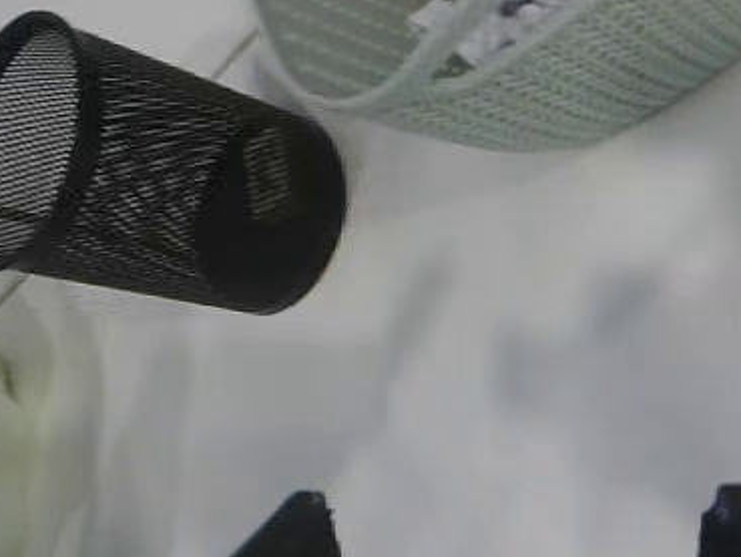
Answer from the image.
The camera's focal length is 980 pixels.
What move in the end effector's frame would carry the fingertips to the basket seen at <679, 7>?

4.1 cm to the right / 4.3 cm up / 13.3 cm forward

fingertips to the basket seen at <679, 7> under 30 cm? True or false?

True

